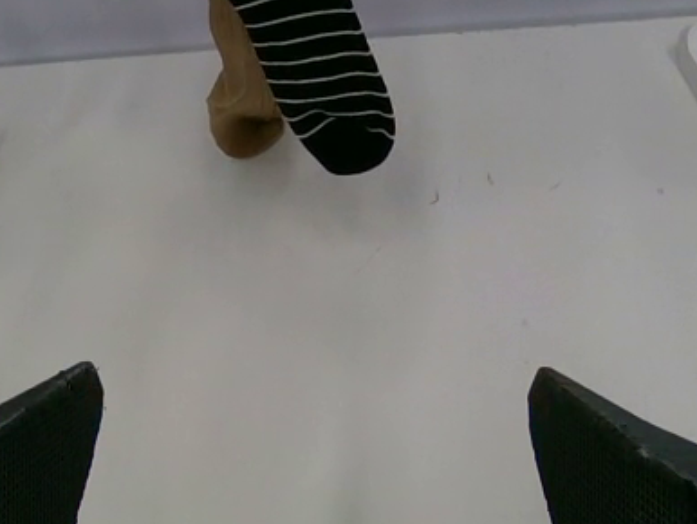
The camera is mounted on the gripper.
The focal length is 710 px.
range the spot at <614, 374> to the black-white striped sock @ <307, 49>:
24 cm
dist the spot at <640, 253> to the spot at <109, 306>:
35 cm
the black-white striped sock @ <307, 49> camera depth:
36 cm
